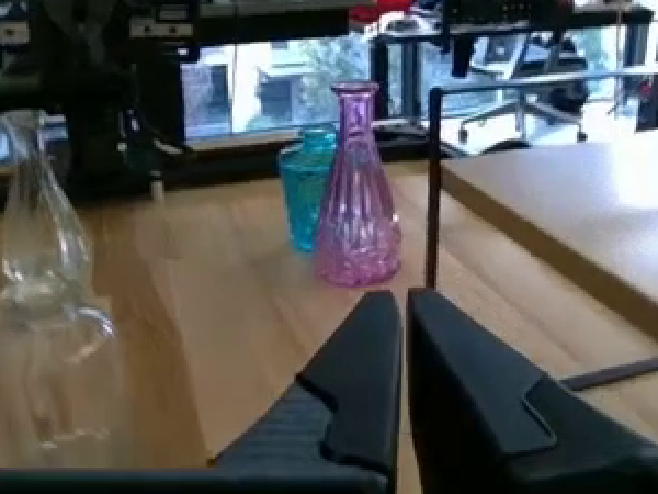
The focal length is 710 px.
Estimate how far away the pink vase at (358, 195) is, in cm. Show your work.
Actual size ≈ 15.0 cm
Edge pixels: (358, 82), (358, 286)
Size in the image = 286 - 82 = 204 px
Depth = focal length × actual size / size in the image = 710 × 15.0 / 204 = 52.2 cm
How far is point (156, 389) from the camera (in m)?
0.417
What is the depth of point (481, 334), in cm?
8.6
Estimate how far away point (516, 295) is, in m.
0.515
